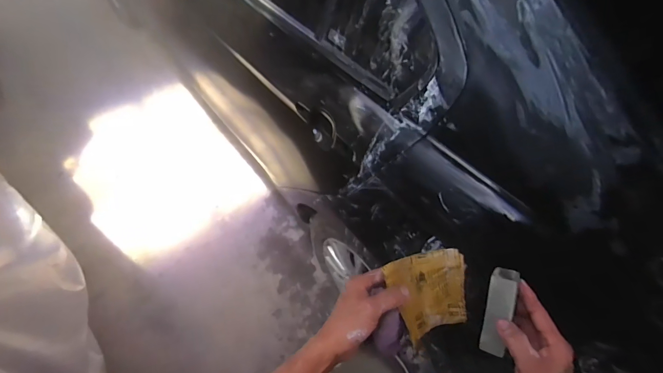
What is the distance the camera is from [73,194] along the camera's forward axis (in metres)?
1.75

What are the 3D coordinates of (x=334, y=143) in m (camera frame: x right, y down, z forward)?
(0.007, -0.103, 0.893)

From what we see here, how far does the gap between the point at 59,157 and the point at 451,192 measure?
1.97m

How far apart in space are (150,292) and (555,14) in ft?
5.26

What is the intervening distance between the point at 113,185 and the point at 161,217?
0.31 m

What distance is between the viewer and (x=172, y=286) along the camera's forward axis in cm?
154.8

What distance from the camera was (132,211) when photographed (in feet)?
5.74

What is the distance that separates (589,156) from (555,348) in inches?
11.95

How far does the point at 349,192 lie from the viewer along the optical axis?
0.92 m

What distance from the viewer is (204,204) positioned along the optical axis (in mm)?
1798

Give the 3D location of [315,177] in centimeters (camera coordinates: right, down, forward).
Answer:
(-4.9, -2.8, 116.7)

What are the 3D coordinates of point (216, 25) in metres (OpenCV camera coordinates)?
(-0.389, -0.545, 1.252)

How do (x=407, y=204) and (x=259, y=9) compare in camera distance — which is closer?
(x=407, y=204)

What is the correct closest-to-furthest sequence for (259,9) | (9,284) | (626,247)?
1. (626,247)
2. (9,284)
3. (259,9)

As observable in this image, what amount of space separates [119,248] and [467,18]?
1604 millimetres

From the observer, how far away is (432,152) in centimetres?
72.7

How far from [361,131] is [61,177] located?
1680mm

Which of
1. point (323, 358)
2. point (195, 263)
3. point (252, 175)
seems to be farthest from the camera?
point (252, 175)

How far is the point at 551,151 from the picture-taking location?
596mm

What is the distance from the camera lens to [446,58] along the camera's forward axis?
663mm

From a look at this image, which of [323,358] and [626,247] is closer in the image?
[323,358]

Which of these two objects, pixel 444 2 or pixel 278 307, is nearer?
pixel 444 2

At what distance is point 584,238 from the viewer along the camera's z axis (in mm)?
589
